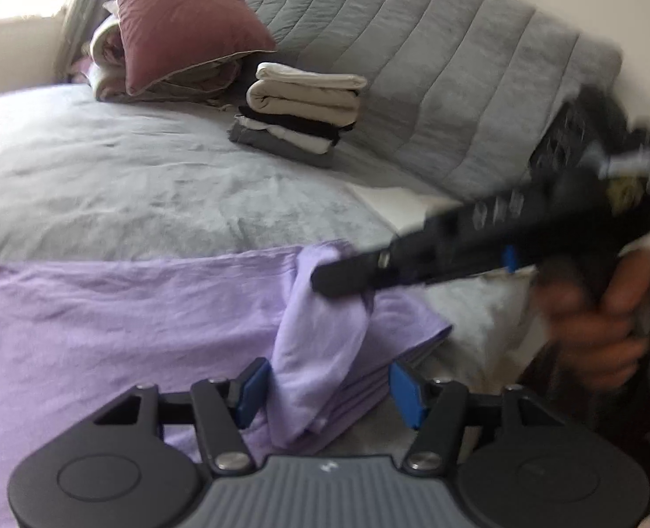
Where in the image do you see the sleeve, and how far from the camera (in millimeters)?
[319, 351], 145 millimeters

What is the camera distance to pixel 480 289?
1.088ft

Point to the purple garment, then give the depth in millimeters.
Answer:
(125, 321), 150 millimeters

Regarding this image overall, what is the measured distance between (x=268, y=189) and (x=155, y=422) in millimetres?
365

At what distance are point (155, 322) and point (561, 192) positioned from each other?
0.648ft

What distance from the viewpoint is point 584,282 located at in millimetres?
128

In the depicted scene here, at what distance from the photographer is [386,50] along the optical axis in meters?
0.75

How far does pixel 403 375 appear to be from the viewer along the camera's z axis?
0.11m

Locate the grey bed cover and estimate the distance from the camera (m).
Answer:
[134,189], 0.293 m

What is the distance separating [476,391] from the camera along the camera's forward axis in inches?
8.19

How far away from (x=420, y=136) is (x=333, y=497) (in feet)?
2.65

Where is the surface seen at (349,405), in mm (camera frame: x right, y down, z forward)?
(12, 70, 153)

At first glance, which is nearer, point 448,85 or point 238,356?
point 238,356

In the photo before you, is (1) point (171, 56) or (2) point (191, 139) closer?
(2) point (191, 139)

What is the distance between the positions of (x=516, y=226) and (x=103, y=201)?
1.054ft

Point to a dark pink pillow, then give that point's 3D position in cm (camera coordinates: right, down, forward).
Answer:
(183, 26), at (-36.5, -62.3, 62.8)

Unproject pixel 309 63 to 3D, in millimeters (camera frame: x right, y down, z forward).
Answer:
(-48, -601, 852)

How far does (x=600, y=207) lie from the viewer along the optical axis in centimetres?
9.4

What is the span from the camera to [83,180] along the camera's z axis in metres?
0.28

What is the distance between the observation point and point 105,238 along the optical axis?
0.686ft

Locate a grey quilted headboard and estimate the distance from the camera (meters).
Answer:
[442,79], 0.680 meters

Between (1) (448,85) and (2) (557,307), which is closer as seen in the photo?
(2) (557,307)
